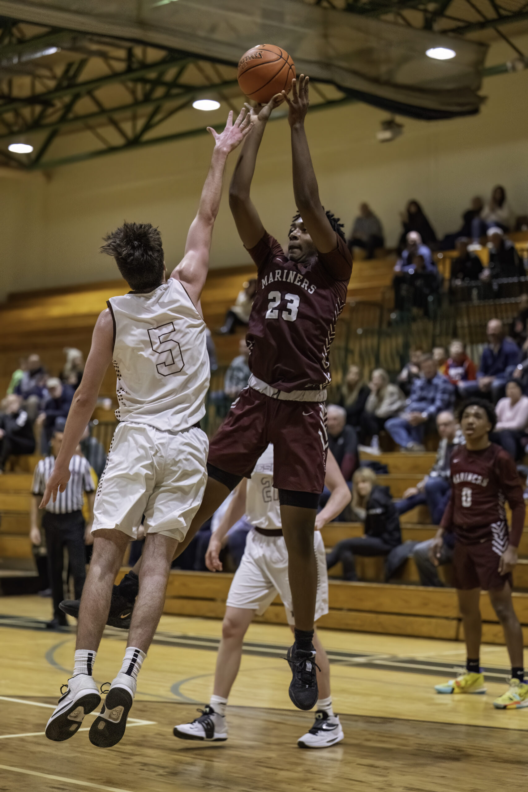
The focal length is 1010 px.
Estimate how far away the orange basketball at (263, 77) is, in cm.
427.3
